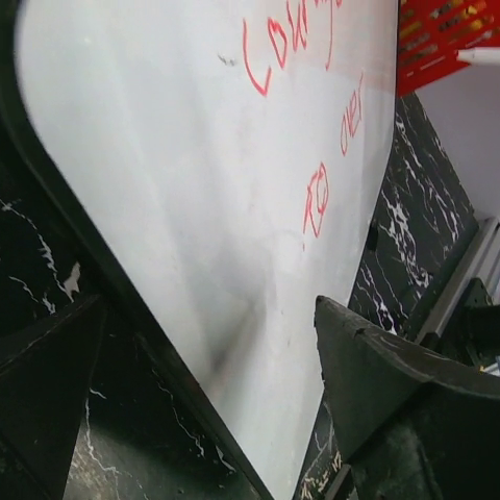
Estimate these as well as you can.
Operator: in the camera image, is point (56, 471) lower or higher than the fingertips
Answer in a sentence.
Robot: In the camera image, point (56, 471) appears lower than the fingertips.
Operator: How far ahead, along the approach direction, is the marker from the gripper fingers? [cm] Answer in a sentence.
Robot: That'd be 16.2 cm.
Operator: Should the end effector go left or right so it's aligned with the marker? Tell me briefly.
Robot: From what I can see, right.
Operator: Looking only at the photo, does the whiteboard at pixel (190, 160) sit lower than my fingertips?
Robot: No.
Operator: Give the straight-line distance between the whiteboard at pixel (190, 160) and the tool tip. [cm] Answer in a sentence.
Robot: The fingertips are 6.3 cm from the whiteboard.
